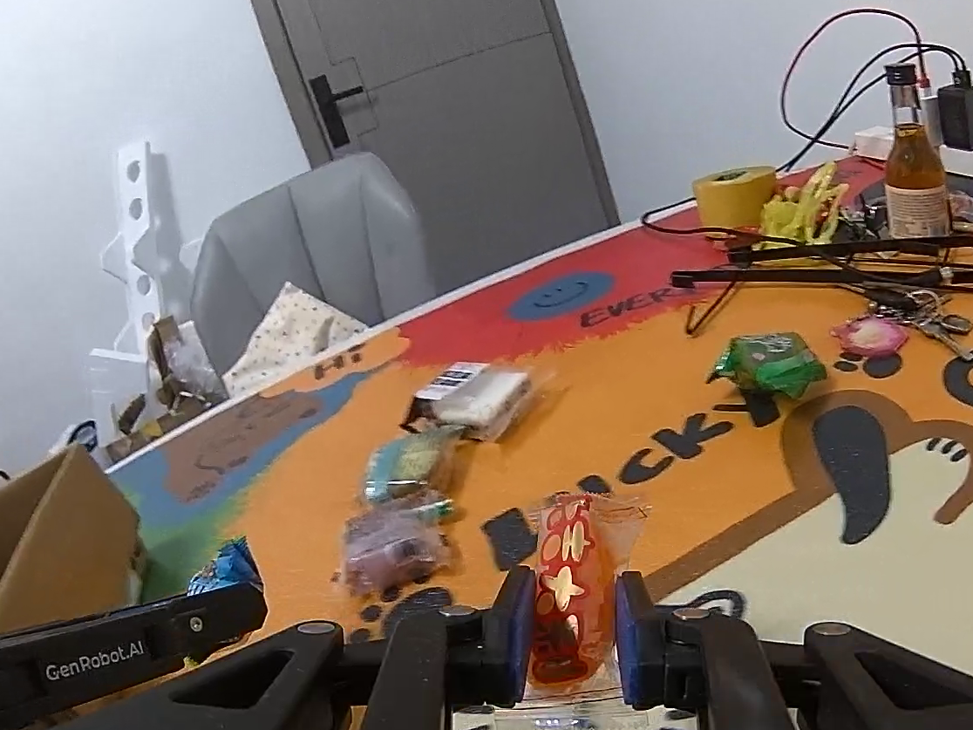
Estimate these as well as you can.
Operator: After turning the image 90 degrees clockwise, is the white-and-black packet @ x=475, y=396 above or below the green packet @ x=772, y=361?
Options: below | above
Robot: above
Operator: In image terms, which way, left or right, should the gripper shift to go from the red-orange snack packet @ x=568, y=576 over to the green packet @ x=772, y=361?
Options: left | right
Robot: right
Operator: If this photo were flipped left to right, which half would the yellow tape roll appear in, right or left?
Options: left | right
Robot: left
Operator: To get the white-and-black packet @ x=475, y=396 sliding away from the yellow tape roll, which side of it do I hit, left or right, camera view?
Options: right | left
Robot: right
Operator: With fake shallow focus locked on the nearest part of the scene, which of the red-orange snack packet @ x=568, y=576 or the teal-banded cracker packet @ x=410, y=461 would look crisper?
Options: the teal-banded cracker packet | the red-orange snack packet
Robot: the red-orange snack packet
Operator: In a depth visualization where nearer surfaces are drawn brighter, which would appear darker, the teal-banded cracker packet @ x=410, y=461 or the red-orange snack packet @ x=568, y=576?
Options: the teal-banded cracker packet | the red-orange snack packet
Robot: the teal-banded cracker packet
